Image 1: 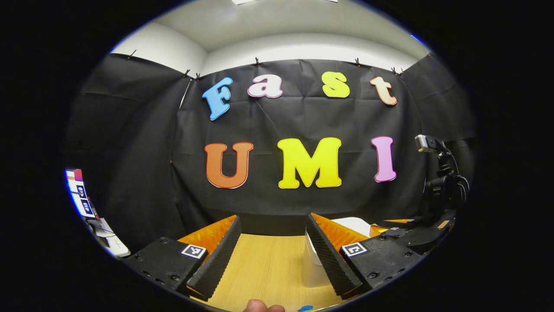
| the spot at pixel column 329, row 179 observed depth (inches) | 26.8 |
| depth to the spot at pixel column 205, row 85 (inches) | 33.6 |
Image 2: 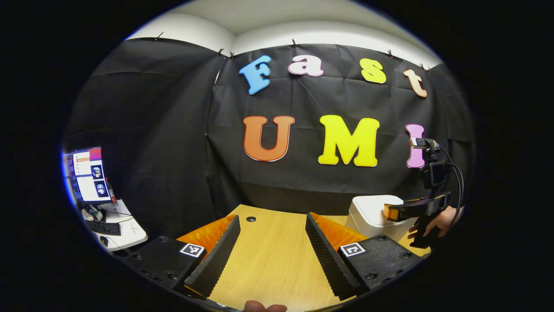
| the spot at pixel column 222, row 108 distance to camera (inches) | 31.4 |
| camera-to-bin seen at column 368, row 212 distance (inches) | 11.0 |
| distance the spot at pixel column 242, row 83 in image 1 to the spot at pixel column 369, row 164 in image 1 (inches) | 40.5 |
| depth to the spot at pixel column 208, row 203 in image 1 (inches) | 28.3 |
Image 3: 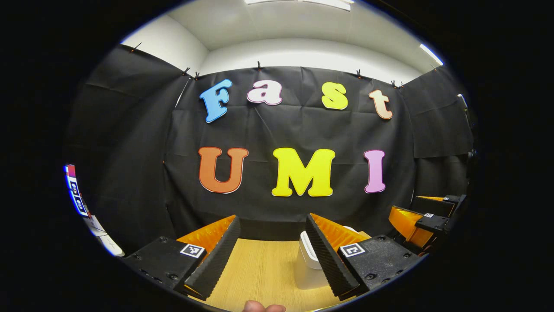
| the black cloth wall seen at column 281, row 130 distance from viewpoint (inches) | 30.8 |
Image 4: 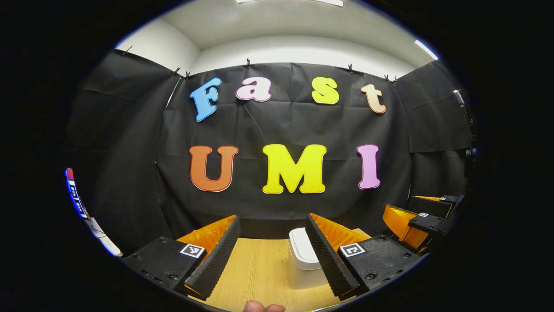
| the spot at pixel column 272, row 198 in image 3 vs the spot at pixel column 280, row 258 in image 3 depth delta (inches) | 8.7 |
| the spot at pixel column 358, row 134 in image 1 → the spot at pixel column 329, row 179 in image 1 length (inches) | 13.3 |
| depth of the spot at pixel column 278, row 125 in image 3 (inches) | 31.0 |
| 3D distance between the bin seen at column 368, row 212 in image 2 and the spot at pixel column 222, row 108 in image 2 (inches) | 37.4 |
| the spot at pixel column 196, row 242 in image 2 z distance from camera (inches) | 2.9 |
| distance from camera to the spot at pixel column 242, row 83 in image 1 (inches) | 32.9 |
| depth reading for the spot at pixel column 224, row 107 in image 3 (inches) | 31.5 |
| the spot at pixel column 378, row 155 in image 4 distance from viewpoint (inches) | 28.0 |
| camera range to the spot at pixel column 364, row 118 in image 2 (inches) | 24.4 |
